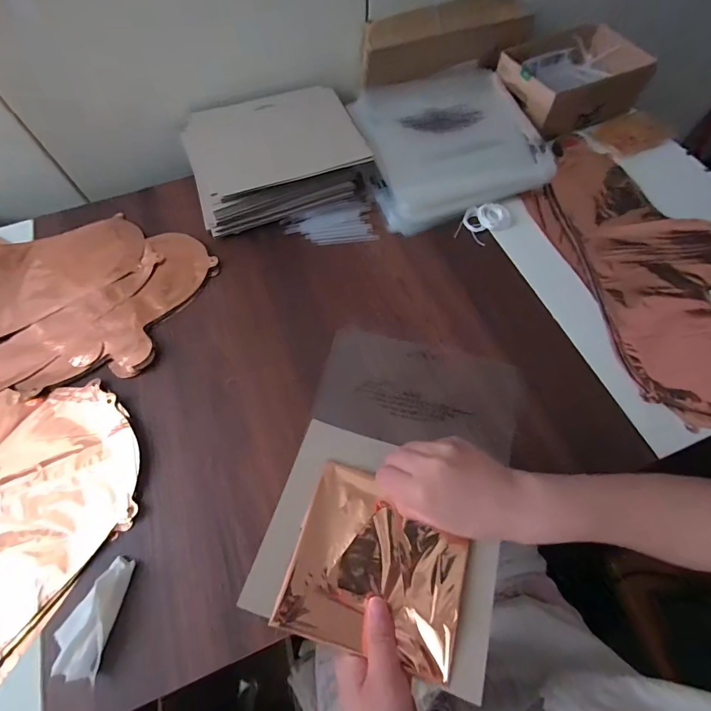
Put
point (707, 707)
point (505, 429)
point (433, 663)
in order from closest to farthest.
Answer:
point (707, 707), point (433, 663), point (505, 429)

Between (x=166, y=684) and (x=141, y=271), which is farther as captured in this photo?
(x=141, y=271)

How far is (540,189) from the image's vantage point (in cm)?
49.0

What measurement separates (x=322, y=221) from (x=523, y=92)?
13.20 inches

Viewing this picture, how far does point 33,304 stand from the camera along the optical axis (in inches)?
16.60

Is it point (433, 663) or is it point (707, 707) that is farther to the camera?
point (433, 663)

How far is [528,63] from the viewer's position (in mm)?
555

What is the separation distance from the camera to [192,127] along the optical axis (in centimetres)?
49.5

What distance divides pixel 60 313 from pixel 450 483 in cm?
46.0

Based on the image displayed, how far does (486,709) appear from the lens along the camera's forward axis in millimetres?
310

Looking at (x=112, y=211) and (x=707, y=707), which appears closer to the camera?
(x=707, y=707)

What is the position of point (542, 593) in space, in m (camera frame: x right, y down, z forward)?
(0.237, 0.301, 0.461)

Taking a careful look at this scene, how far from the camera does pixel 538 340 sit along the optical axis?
1.329 feet

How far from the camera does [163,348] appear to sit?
0.405 metres

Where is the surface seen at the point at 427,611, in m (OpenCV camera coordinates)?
(0.057, 0.202, 0.288)

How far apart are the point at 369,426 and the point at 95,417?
0.909ft

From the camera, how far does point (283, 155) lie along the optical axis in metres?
0.462

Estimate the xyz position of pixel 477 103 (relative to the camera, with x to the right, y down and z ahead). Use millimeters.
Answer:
(171, -353, 510)

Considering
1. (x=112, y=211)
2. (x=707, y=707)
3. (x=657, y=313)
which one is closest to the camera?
(x=707, y=707)

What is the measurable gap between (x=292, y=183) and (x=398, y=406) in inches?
12.19

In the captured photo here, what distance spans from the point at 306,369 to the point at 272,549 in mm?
174

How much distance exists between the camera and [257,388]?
1.262 ft

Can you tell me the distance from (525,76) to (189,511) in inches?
26.49
